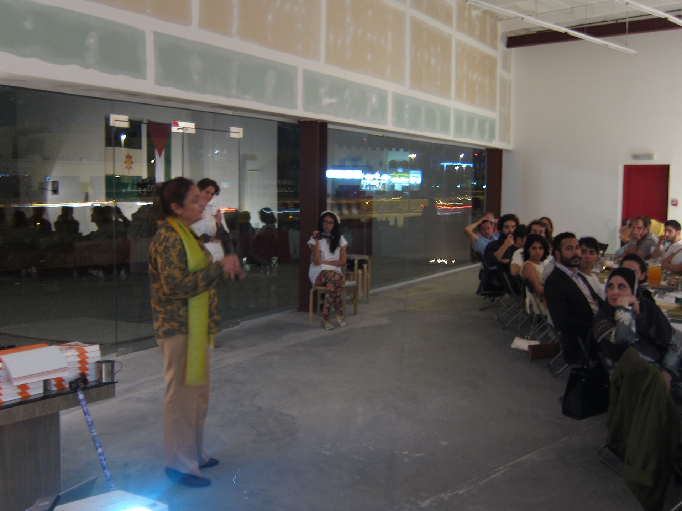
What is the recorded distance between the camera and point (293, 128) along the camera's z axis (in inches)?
334

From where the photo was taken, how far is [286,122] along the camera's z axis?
8.37m

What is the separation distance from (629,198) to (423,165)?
486 centimetres

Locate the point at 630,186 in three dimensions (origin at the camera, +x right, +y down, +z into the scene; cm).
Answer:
(602, -145, 1352)

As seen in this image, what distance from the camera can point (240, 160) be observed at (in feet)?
25.2

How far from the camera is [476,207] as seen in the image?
47.0 ft

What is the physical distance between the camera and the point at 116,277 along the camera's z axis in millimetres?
6318

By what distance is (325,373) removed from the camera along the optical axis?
5.89 m

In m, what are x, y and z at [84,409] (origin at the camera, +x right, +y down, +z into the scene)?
(-1.08, 0.65, 2.78)

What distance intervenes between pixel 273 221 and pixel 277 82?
1779 millimetres

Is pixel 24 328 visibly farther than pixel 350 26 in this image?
No

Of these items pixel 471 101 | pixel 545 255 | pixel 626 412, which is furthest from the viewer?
pixel 471 101

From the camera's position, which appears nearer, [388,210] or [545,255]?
[545,255]

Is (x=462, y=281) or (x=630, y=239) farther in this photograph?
(x=462, y=281)

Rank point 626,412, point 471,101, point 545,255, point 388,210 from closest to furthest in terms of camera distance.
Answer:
point 626,412
point 545,255
point 388,210
point 471,101

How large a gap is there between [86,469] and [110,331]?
8.77 feet

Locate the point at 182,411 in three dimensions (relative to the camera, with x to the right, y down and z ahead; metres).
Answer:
(-0.88, 0.87, 3.64)

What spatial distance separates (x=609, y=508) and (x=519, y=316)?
191 inches

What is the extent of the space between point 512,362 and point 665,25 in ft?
31.4

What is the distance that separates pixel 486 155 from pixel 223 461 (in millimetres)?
11827

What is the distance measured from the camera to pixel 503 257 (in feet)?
26.7

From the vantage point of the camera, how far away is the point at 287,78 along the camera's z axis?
7750 mm

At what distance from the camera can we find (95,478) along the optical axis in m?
2.71
